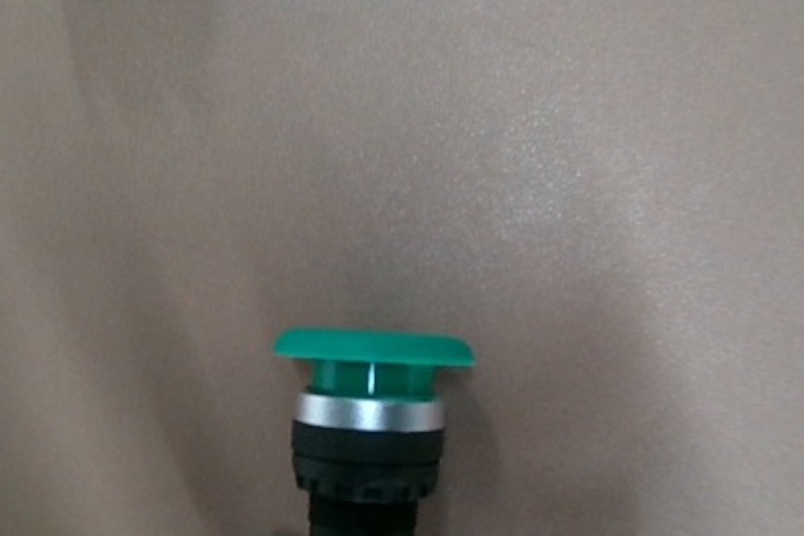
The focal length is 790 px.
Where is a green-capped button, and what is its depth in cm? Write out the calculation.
Location: (354, 361)
Endpoints: (373, 398), (376, 329)
Span in the image = sqrt((376 - 373)^2 + (398 - 329)^2) = 69 px
Real span ≈ 1.3 cm
Distance = focal length * real span / span in the image = 790 * 1.3 / 69 = 14.9 cm
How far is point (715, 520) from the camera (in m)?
0.166
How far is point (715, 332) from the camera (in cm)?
16.4
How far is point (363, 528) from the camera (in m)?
0.146
